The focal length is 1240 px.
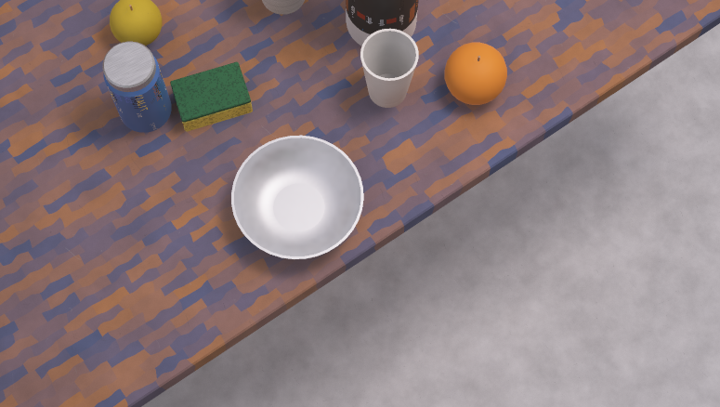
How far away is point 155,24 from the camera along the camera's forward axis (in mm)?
1495

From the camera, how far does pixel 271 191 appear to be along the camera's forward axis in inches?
57.50

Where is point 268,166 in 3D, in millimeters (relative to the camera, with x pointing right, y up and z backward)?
(-107, 43, -1459)

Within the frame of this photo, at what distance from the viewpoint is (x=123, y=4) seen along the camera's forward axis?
148.9cm

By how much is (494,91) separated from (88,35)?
1.665ft

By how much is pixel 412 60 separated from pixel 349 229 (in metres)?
0.213

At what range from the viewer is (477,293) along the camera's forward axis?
207.1 cm

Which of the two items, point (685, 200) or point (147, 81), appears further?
point (685, 200)

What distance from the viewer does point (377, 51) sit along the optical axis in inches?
57.68

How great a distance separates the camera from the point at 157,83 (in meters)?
1.403

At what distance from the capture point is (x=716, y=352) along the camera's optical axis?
203.7cm

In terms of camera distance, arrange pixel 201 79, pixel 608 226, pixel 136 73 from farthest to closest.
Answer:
pixel 608 226 > pixel 201 79 > pixel 136 73

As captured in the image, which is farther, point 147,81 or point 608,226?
point 608,226

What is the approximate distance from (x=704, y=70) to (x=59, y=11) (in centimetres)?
119.9

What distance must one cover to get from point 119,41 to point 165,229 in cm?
24.3

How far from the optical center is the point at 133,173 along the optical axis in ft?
4.832

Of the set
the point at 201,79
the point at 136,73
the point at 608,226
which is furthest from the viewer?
the point at 608,226

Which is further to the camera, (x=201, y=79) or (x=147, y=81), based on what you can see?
(x=201, y=79)

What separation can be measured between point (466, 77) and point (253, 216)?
298mm

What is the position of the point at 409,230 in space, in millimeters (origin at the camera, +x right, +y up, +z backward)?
(84, -47, -2109)

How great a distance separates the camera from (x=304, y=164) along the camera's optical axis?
146.6cm

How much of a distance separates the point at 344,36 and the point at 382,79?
149mm

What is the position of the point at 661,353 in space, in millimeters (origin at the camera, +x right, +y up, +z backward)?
(498, -248, -2036)
